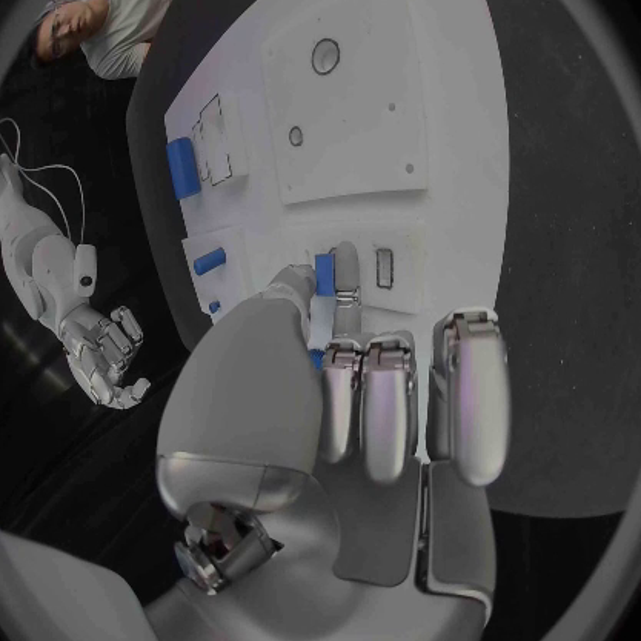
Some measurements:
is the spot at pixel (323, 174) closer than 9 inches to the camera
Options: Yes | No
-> Yes
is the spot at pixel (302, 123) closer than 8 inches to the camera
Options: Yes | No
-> Yes
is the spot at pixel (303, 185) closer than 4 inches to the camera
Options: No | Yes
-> No
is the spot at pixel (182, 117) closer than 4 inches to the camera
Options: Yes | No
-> No
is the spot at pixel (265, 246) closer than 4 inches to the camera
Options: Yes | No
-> No
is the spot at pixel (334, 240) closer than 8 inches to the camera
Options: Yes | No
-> Yes
